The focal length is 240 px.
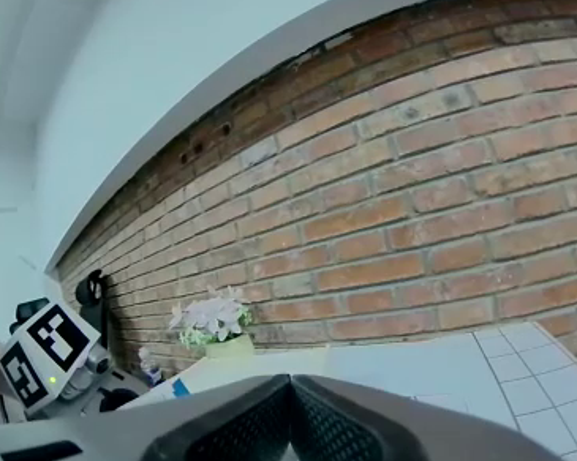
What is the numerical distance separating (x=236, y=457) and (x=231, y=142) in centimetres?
69.9

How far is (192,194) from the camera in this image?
0.743 m

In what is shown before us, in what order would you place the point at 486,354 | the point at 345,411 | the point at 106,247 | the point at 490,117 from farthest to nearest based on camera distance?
the point at 106,247 → the point at 490,117 → the point at 486,354 → the point at 345,411

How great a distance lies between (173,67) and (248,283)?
653 mm

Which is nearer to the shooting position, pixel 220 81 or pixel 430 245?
pixel 430 245

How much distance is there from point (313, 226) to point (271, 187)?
0.499 feet

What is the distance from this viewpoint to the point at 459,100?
0.391 meters

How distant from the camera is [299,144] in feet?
1.838

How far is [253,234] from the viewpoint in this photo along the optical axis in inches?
24.60

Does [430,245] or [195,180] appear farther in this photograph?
[195,180]

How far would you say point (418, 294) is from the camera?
0.432 meters

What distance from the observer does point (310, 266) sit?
0.546 m

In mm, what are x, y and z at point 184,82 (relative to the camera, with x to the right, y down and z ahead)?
(-265, -389, 552)

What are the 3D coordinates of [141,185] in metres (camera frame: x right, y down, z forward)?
(-0.605, -0.199, 0.901)

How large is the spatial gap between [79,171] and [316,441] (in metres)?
1.458

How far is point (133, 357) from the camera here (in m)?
1.045

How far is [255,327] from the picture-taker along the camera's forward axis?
0.627 metres

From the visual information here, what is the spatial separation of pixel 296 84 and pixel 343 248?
0.419m

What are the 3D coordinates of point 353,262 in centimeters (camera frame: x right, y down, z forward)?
(14.0, 6.8, 50.0)

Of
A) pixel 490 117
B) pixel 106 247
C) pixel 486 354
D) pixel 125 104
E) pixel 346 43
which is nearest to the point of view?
pixel 486 354

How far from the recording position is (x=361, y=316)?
487mm

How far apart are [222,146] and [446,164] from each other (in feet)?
1.874

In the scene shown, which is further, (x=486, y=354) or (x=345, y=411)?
(x=486, y=354)
